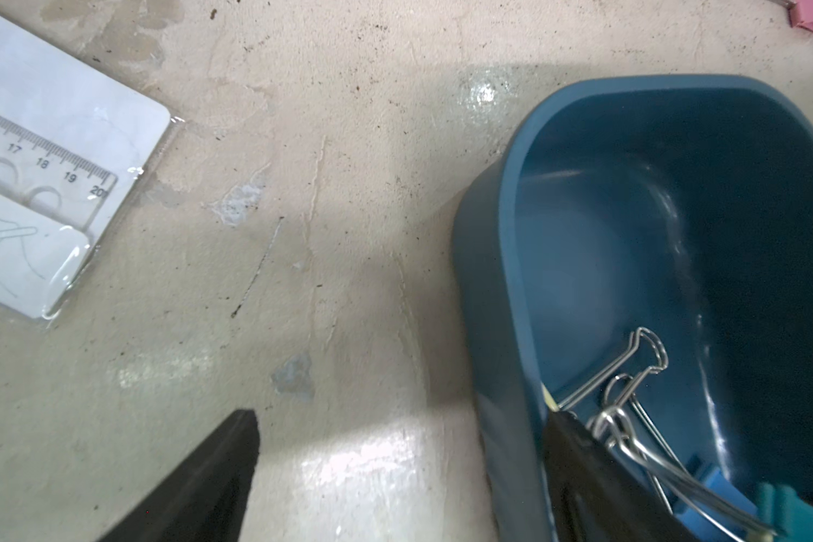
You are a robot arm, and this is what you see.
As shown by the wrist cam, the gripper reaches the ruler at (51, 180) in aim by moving up.
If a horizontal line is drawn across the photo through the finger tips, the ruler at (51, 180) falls above it.
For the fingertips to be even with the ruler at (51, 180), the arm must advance 0.05 meters.
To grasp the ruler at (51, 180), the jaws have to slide left.
